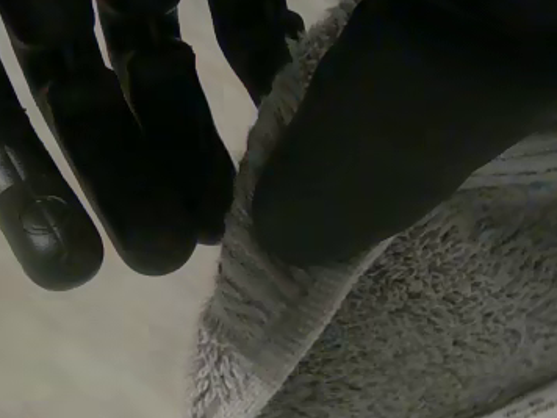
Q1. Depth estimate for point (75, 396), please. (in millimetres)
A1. 581 millimetres or so.

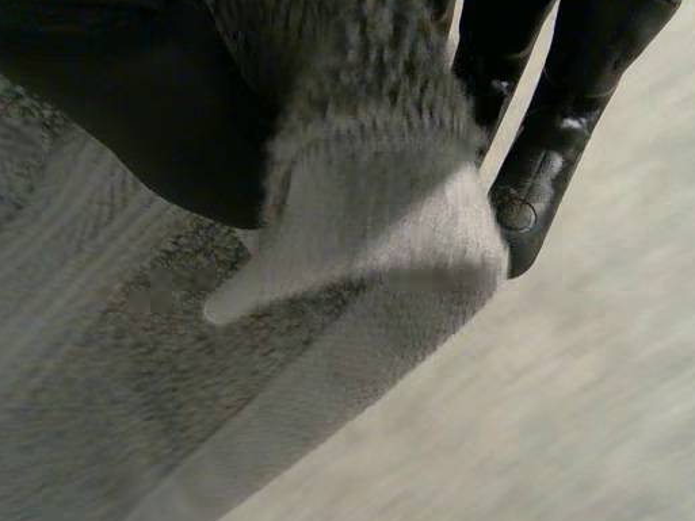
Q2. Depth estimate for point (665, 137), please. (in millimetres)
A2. 576 millimetres or so.

